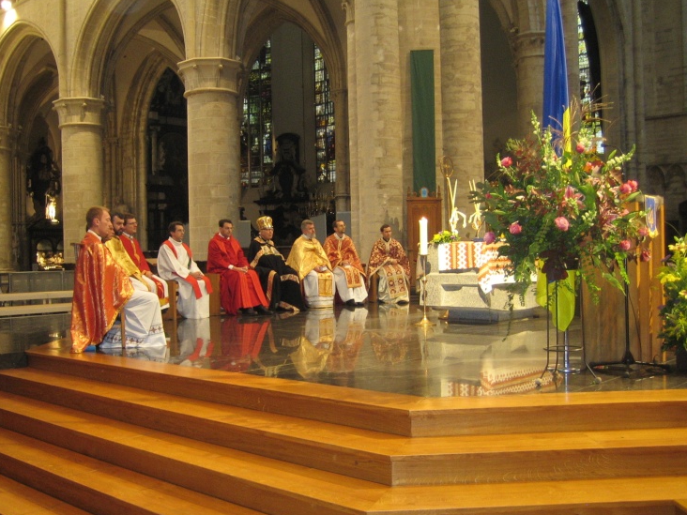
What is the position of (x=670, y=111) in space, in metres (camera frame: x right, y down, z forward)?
(8.25, -3.69, 18.89)

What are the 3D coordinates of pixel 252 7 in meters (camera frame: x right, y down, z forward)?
(-2.00, -5.50, 16.46)

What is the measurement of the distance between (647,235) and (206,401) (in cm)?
301

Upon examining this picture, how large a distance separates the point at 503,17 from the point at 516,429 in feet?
52.8

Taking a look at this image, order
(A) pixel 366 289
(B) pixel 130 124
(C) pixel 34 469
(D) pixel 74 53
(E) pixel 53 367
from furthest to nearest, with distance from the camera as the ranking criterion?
(B) pixel 130 124 → (D) pixel 74 53 → (A) pixel 366 289 → (E) pixel 53 367 → (C) pixel 34 469

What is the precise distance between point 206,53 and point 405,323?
922cm

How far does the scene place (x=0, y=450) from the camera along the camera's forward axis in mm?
4771

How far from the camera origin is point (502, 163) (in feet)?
14.9

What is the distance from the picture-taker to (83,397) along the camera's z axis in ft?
16.9

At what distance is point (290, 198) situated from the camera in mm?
23847

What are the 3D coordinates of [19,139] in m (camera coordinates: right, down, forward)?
(-11.66, -4.25, 26.79)

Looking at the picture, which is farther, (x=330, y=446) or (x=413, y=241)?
(x=413, y=241)

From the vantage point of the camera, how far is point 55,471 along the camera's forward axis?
429 centimetres

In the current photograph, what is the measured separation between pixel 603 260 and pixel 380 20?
820cm

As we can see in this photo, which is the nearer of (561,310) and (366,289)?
(561,310)

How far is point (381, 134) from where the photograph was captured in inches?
465

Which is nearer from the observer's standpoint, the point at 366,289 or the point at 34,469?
the point at 34,469

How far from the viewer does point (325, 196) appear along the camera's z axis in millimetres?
23524

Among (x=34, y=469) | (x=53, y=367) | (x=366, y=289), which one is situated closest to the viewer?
(x=34, y=469)

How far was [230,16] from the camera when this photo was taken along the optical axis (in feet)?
51.4

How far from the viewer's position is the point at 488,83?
21.8 m

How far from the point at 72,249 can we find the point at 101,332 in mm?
13189

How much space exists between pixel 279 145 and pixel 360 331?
18.1m
